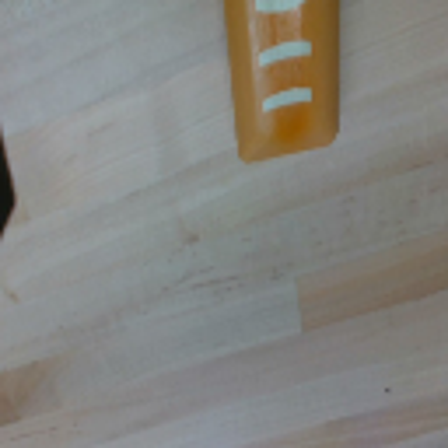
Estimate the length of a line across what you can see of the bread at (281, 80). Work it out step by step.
Real span ≈ 4.3 cm
Edge pixels: (232, 80), (337, 80)
Apparent span = 337 - 232 = 105 px
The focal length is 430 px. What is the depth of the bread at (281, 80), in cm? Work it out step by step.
Depth = focal length · real span / apparent span = 430 · 4.3 / 105 = 17.6 cm
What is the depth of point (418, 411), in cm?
30.9
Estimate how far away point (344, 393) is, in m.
0.30
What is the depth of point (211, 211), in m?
0.23
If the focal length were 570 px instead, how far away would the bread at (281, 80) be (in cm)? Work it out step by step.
Depth = focal length · real span / apparent span = 570 · 4.3 / 105 = 23.3 cm
